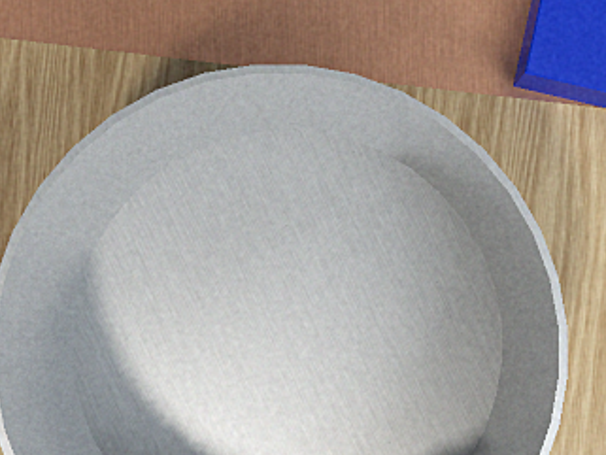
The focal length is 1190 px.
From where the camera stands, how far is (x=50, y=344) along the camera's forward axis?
48.4cm

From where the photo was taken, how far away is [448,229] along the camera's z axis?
52.3 centimetres

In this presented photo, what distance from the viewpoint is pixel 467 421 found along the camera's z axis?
0.517m

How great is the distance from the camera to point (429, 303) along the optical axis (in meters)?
0.521

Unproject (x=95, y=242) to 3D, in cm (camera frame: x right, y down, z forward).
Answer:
(-8.8, 0.7, 51.9)

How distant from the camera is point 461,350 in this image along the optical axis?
0.519 metres

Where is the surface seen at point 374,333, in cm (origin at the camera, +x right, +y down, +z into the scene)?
(3.2, 4.6, 52.0)

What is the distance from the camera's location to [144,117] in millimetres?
430

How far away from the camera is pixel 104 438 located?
1.702 ft

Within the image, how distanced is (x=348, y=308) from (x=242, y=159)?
8.0 centimetres

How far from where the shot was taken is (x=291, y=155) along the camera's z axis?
1.726 feet

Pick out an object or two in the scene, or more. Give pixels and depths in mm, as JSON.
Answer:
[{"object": "pot", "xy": [282, 365], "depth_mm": 520}]
